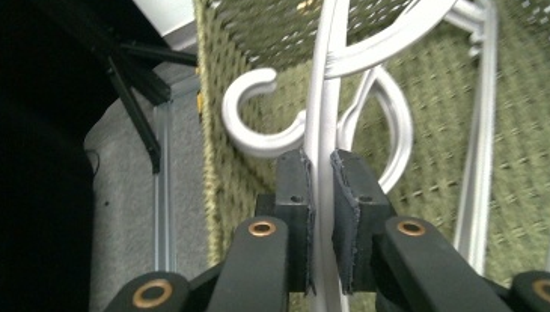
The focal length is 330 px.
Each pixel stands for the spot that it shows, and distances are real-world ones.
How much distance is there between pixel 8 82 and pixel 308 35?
103.9 centimetres

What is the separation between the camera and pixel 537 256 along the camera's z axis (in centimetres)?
20.0

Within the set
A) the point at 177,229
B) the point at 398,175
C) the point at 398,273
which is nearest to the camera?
the point at 398,273

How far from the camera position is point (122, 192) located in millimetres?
1179

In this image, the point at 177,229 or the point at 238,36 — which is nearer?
the point at 238,36

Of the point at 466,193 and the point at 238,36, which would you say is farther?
the point at 238,36

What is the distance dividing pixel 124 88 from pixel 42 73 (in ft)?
0.760

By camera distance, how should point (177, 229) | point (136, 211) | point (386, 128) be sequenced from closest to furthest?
point (386, 128) → point (177, 229) → point (136, 211)

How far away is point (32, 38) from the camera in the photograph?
0.958 meters

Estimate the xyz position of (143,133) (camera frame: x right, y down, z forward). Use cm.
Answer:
(-46.3, -8.0, 116.7)

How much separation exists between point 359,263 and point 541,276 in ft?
0.117

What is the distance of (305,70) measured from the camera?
337 mm

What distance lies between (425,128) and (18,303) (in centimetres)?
100.6

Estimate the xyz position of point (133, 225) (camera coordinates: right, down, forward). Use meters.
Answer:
(-0.471, 0.231, 1.096)

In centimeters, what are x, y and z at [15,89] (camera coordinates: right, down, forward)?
(-77.4, -19.8, 98.9)

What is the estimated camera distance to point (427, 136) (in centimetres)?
26.0

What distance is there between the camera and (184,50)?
1.433m

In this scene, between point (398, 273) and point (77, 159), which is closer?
point (398, 273)

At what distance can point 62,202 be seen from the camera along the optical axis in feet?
3.464

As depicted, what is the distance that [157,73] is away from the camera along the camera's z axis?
131.2 cm

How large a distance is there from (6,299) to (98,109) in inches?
27.10

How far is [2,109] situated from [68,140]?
24.4 cm

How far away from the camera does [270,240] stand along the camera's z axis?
2.71 inches
